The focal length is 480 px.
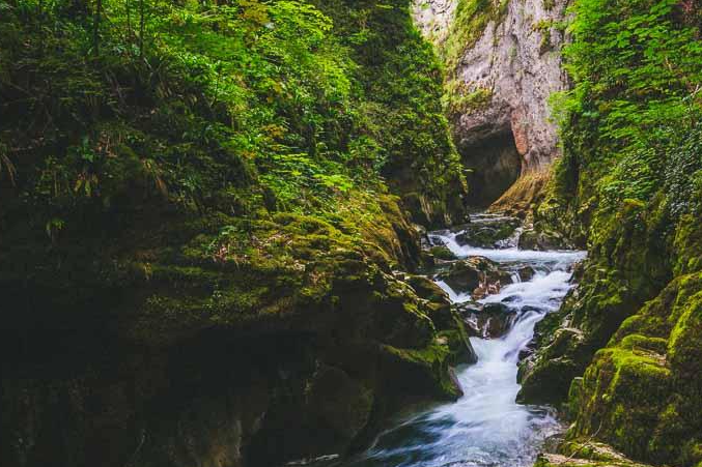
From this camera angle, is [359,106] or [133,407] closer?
[133,407]

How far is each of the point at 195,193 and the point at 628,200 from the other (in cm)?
658

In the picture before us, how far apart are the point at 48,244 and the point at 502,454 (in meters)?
5.90

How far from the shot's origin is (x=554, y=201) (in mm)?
16816

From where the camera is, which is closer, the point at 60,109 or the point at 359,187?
the point at 60,109

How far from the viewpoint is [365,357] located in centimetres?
748

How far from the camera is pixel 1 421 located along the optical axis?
18.0 feet

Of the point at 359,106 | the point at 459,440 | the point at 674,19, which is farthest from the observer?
the point at 359,106

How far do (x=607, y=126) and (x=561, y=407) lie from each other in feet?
27.0

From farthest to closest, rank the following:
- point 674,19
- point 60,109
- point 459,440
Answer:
point 674,19 → point 459,440 → point 60,109

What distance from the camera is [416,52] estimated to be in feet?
65.1

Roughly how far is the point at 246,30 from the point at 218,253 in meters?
4.81

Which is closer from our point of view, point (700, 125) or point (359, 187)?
point (700, 125)

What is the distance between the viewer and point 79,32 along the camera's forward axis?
20.9 ft

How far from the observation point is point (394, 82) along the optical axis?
728 inches

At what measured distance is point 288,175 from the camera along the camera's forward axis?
9.12 metres

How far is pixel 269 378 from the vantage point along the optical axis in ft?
22.2

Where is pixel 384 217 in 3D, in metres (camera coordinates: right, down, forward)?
(0.93, -0.35, 11.91)

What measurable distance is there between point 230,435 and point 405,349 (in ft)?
10.2

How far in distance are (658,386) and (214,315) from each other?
15.4 ft

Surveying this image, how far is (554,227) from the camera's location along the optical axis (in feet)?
53.5

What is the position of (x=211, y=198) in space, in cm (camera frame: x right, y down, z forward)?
(-176, -43, 675)

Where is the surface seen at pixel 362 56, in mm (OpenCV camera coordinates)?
(637, -6566, 18524)
